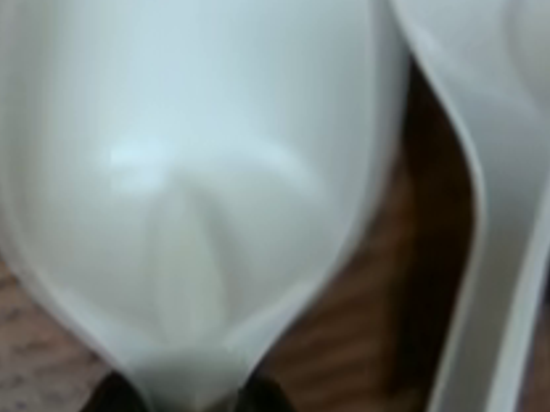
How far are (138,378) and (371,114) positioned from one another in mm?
36

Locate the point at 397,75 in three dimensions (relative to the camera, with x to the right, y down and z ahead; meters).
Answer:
(0.012, -0.013, 0.083)

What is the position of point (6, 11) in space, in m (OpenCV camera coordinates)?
(-0.025, -0.018, 0.077)

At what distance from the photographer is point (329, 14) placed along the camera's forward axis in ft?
0.255

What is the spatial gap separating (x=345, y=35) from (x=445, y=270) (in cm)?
3.0

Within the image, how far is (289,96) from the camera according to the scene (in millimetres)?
81

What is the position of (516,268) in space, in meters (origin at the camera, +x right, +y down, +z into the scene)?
(0.024, 0.006, 0.091)

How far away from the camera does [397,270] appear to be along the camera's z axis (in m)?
0.095

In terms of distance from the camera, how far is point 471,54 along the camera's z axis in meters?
0.076

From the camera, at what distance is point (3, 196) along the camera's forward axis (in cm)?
8.6

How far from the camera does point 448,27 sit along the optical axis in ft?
0.246

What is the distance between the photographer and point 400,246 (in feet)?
0.307

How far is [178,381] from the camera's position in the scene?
3.61 inches

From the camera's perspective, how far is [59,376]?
3.81 inches

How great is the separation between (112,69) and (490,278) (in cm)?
4.5

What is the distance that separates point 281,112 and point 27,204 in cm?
2.7

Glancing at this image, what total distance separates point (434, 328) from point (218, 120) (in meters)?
0.035

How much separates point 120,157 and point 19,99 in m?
0.011
